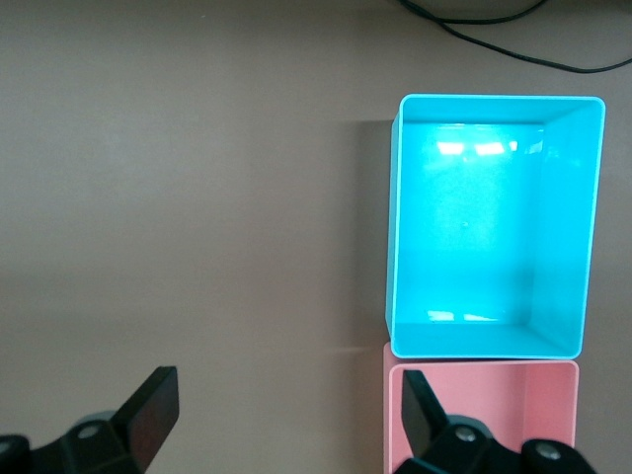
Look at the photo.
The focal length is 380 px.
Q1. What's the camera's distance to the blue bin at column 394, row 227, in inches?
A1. 18.8

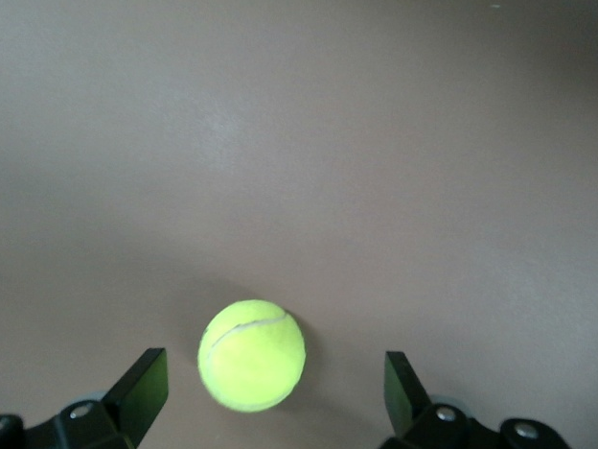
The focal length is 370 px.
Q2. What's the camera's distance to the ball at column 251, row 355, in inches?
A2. 8.4

